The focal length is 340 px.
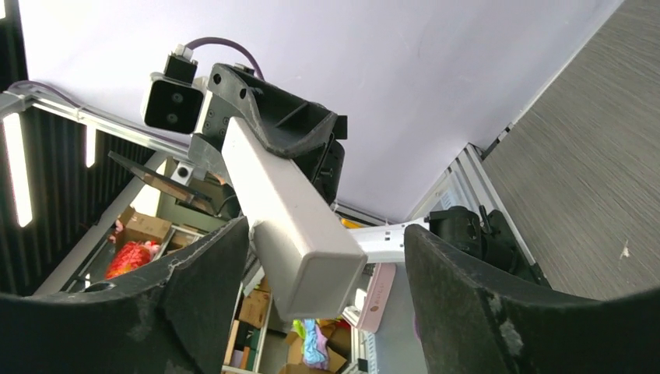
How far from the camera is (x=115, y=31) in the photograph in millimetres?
647

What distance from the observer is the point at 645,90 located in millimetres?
432

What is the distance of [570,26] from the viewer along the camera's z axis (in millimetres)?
599

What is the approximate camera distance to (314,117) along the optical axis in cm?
23.6

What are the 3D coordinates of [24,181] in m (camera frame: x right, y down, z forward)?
(-2.245, -0.052, 2.431)

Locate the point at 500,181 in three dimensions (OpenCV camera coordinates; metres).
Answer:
(0.315, -0.012, 0.624)

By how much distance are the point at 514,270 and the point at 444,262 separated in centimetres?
48.8

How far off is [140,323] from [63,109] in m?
0.899

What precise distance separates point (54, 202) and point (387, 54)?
3372mm

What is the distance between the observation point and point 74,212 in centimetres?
316.5

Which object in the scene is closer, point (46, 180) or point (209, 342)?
point (209, 342)

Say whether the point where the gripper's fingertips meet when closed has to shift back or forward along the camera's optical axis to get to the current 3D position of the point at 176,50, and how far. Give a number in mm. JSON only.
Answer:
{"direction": "forward", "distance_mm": 127}

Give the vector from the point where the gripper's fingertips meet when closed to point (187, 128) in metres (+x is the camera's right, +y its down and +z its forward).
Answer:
(-0.121, -0.068, 0.139)

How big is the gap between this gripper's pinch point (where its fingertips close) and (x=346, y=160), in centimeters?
67.2

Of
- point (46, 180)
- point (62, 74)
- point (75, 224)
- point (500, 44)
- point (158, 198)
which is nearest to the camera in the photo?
point (500, 44)

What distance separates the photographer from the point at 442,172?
82.0 centimetres

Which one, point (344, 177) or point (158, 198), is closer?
point (344, 177)

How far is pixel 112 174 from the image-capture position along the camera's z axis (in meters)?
3.553

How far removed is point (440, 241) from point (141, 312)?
0.086 meters

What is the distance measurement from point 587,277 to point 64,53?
38.67 inches

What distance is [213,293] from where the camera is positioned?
0.105 meters

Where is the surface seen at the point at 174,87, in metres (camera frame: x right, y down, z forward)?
(-0.126, -0.081, 0.269)

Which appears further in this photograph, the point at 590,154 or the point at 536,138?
the point at 536,138

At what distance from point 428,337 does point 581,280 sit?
0.427 metres

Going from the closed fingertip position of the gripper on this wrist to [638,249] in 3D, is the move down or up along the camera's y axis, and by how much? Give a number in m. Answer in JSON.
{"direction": "down", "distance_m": 0.052}

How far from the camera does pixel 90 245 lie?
11.125ft

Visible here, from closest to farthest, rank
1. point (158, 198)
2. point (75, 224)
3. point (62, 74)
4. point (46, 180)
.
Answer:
1. point (62, 74)
2. point (46, 180)
3. point (75, 224)
4. point (158, 198)
